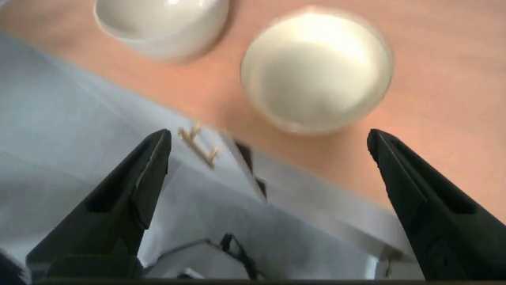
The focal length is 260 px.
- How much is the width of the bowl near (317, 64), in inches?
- Roughly 5.7 in.
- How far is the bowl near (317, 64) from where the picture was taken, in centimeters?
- Roughly 28.1 cm.
